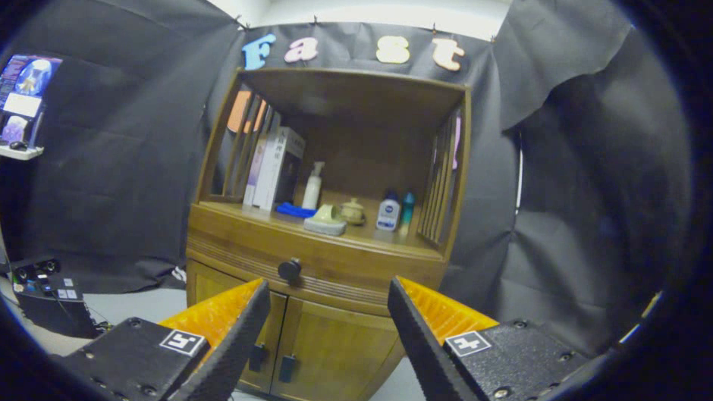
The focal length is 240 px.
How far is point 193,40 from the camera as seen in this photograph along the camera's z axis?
90.5cm

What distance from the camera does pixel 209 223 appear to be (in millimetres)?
453

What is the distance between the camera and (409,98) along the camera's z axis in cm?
54.3

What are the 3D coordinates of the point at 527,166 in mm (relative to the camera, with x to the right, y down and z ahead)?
(801, -161, 914)

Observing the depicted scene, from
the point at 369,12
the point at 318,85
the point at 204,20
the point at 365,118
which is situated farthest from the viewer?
the point at 369,12

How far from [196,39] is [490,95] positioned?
1.769 meters

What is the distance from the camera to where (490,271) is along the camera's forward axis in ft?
3.017

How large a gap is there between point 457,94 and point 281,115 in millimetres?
594

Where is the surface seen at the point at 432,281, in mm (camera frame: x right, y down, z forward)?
(141, 171, 409)

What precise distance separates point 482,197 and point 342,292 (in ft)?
2.729

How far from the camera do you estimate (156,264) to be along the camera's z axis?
3.373 feet

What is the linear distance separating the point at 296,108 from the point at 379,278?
62.5 centimetres

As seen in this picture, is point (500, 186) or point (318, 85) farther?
point (500, 186)

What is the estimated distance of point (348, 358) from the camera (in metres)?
0.420

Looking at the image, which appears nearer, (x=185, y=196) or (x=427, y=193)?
(x=427, y=193)

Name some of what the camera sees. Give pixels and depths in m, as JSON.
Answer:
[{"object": "wooden cabinet", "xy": [327, 333], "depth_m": 0.425}]

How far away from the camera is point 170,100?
0.927 meters

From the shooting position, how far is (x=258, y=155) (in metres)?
0.658
